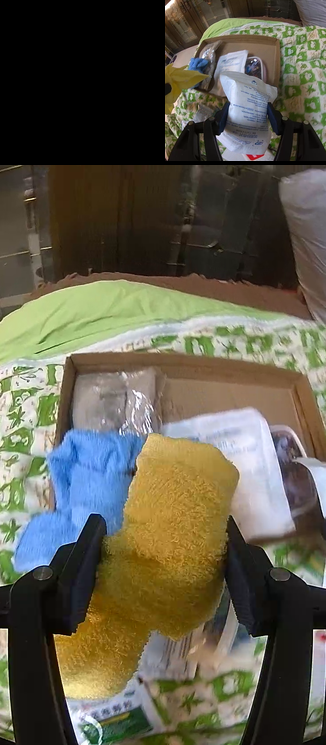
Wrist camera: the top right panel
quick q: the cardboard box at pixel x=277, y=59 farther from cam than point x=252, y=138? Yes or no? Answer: yes
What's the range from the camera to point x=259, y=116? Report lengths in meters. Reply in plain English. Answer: The distance from the camera to point x=259, y=116 is 0.095m.
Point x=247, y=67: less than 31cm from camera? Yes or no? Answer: yes
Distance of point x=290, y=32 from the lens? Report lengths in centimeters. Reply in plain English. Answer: Seen from the camera, point x=290, y=32 lies at a depth of 18.0cm.
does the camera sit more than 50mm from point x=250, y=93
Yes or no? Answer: yes
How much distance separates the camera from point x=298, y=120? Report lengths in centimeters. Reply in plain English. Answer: Looking through the camera, point x=298, y=120 is about 11.3cm away.
